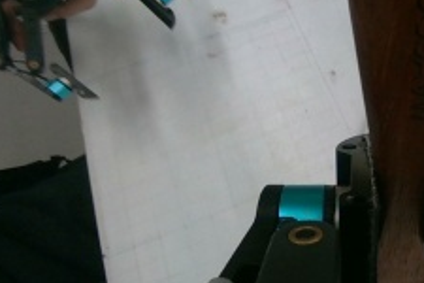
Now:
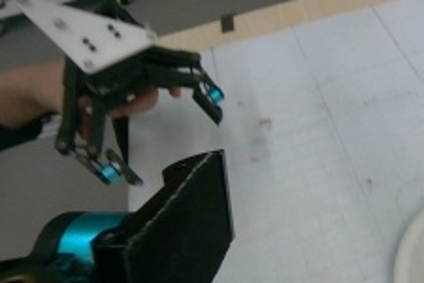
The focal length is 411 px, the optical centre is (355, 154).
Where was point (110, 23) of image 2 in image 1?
out of view
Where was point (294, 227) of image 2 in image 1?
[258, 121]
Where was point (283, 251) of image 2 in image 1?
[248, 145]
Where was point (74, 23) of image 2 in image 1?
out of view
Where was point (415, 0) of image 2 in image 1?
out of view
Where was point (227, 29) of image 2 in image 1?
out of view
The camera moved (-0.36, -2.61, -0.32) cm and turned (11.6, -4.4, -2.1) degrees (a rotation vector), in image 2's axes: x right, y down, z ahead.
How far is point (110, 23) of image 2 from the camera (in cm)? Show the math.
Same point in image 1: out of view, so can't triangulate
Depth ≈ 32.1 cm
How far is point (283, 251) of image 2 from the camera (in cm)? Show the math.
Same point in image 1: (248, 145)
Lens distortion: small
Corrected for the turn = (248, 145) rotated by (-11.6, 4.4, 2.1) degrees = (279, 225)
Parallax in y = 225 - 251 = -26 px
Pixels from centre = 225 - 154 = 71 px
Depth = (focal length * move down - pixels from centre * move ahead) / parallax = (411 * (-2.61) - 71 * (-0.32)) / (-26) = (-1072.71 - (-22.72)) / (-26) = -1049.99 / (-26) = 40.4 cm
